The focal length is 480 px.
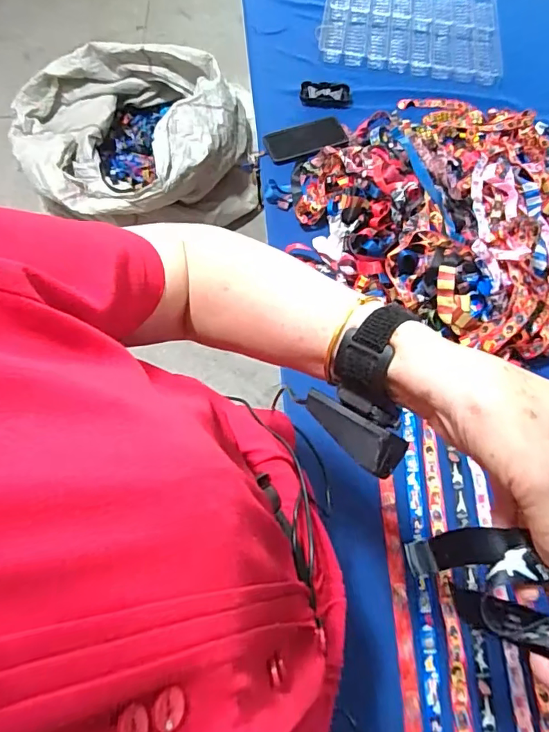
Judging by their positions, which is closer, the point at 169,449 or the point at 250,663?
the point at 169,449

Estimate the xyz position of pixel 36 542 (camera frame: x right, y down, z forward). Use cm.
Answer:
(-7.6, 5.3, 18.2)

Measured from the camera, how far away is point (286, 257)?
34.6cm

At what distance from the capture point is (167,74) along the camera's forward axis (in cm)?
141.6

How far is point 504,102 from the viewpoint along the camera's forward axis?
3.155 feet

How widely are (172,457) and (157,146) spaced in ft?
4.271

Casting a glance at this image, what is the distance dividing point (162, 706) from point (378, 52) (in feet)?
3.963

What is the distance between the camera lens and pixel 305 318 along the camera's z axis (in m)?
0.316

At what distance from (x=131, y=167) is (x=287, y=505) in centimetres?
139.8

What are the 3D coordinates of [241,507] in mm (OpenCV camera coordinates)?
(-13, 60, 245)

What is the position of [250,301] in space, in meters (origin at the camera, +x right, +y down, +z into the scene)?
(-0.014, -0.050, 0.335)

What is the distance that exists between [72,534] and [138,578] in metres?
0.030

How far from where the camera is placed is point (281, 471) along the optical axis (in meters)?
0.424

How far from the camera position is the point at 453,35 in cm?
100.7

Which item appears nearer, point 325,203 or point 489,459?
point 489,459

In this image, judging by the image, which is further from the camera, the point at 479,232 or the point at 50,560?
the point at 479,232

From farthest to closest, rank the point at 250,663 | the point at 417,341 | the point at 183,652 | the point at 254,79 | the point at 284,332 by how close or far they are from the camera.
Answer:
1. the point at 254,79
2. the point at 284,332
3. the point at 417,341
4. the point at 250,663
5. the point at 183,652

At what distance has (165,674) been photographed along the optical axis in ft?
0.668

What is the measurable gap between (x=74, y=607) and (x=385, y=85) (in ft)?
3.651

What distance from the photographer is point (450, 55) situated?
99.1 centimetres

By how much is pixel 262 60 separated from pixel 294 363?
35.64 inches

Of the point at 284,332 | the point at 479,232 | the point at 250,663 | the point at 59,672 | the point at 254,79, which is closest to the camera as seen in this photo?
the point at 59,672

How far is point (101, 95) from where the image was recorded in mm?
1534
